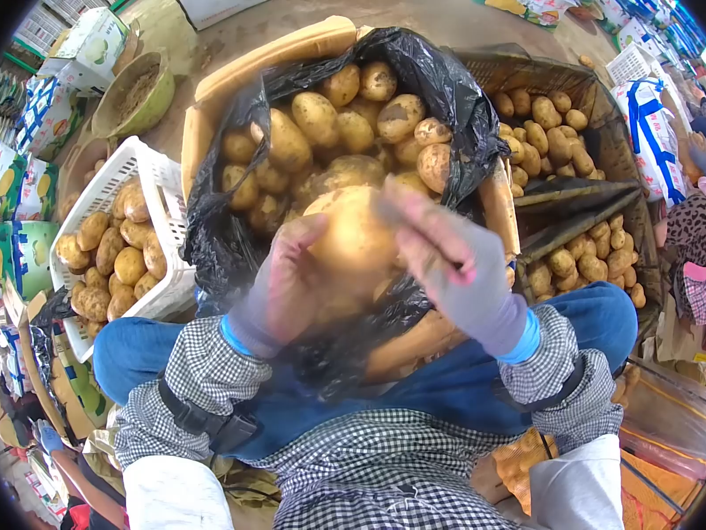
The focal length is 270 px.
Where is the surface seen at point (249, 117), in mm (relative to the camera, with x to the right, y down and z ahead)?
(-157, -221, 344)

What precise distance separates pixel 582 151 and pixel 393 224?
755 mm

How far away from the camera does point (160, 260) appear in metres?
0.485

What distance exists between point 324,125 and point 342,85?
79 millimetres

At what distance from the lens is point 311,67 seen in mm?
357

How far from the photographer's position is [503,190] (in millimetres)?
309

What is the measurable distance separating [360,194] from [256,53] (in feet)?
1.142

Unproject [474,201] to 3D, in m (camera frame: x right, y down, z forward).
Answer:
(0.176, -0.093, 0.357)

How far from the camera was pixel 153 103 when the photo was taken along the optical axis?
0.598 m

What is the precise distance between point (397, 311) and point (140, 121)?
0.987 m

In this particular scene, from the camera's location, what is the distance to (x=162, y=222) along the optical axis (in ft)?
1.351

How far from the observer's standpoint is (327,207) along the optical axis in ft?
0.701

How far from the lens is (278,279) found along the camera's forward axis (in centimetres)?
20.1

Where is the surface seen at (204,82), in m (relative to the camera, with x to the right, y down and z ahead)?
(-0.256, -0.313, 0.335)

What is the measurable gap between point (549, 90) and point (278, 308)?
1.029 m

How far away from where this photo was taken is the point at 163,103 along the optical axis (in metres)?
0.658

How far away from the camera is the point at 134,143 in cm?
40.0

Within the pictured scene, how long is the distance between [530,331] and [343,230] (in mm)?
184
